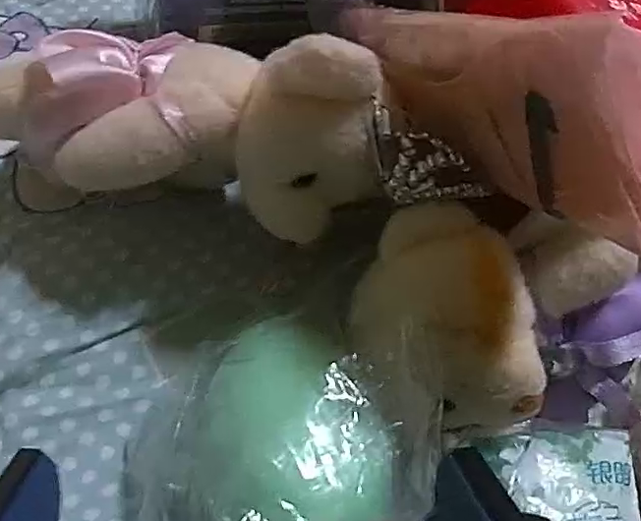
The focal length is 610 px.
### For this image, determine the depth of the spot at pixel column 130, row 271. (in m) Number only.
0.149

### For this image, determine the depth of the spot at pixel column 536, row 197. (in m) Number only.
0.113

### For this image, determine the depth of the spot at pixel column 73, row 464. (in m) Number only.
0.123

